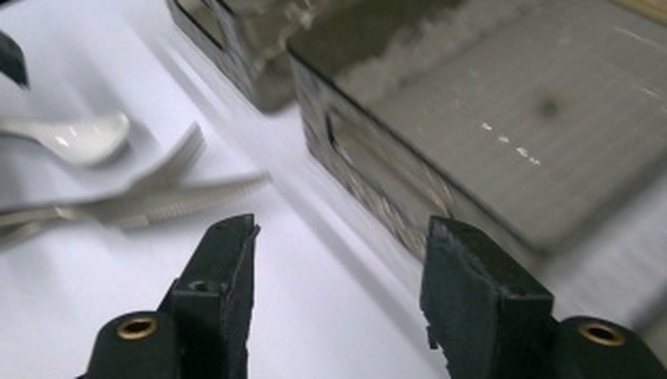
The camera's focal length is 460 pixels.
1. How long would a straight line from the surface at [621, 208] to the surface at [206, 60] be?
Around 28.1 cm
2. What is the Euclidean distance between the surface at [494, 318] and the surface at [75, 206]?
Around 25.4 cm
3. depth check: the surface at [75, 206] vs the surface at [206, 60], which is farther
The surface at [206, 60]
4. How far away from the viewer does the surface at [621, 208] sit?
Around 24.5 cm
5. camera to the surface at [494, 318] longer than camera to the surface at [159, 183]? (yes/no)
No
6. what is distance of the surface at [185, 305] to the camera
Around 6.7 cm
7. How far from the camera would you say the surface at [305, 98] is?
Around 23.8 cm
